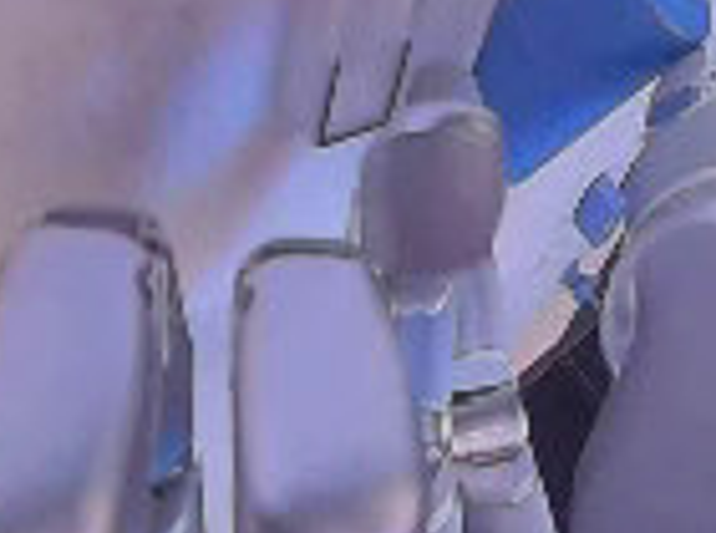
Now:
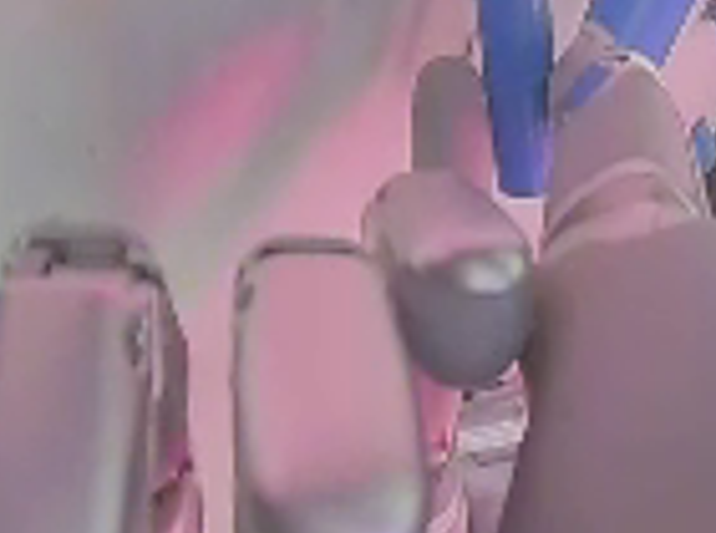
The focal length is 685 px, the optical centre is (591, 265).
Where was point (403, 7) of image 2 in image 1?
[260, 27]
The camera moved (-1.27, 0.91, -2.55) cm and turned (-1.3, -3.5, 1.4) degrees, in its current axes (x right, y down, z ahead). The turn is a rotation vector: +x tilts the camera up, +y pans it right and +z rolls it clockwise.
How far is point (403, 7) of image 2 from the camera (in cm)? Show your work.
Match in image 1: (260, 27)
Lens distortion: too large to triangulate
Estimated depth ≈ 13.8 cm
